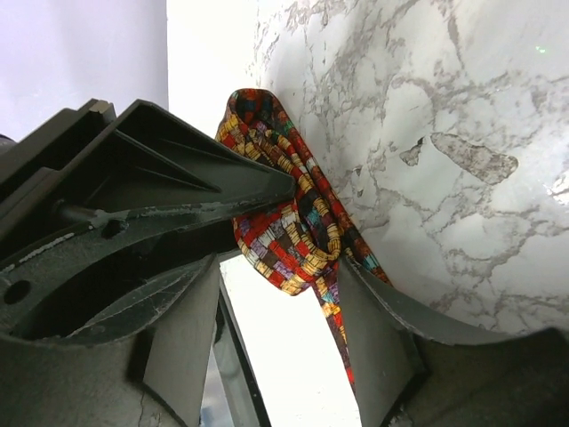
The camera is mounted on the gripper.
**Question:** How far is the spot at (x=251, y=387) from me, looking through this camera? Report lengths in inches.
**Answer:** It's about 13.8 inches away.

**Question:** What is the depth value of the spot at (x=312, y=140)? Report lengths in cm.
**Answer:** Estimated at 16.9 centimetres.

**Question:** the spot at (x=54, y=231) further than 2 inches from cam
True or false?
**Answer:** True

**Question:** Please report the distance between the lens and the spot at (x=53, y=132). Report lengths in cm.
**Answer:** Approximately 13.6 centimetres.

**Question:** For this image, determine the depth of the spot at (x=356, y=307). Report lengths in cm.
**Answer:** I'd estimate 10.8 centimetres.

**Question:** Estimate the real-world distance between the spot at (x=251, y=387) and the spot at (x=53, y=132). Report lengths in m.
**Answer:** Roughly 0.304 metres in a straight line.

